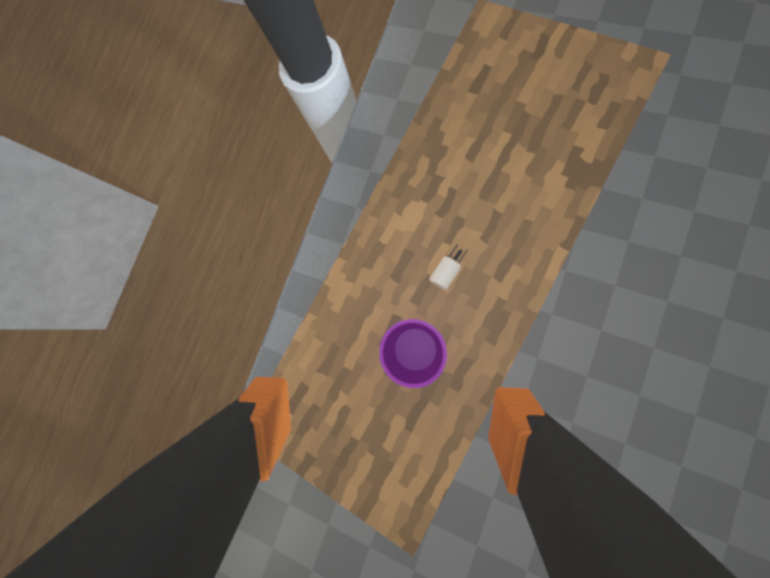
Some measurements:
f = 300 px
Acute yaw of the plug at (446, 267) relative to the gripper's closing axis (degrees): 58°
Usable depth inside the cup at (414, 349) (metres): 0.050 m
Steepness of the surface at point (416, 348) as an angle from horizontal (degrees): 0°
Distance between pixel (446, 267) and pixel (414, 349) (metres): 0.102 m
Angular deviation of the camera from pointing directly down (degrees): 12°
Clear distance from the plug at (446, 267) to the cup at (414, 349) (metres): 0.046 m
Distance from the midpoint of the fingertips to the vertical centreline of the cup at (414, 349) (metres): 0.006 m
